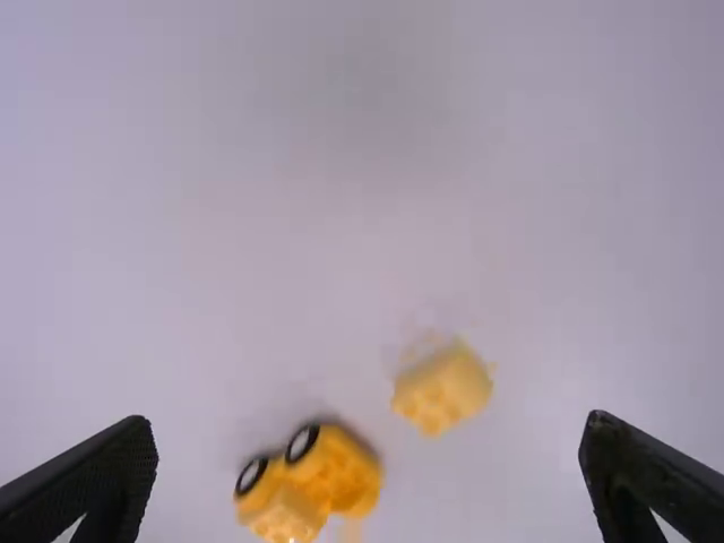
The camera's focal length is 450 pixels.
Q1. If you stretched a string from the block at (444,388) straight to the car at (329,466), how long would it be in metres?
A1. 0.088

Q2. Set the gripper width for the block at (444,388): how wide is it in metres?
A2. 0.039

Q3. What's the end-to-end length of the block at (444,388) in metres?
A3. 0.054

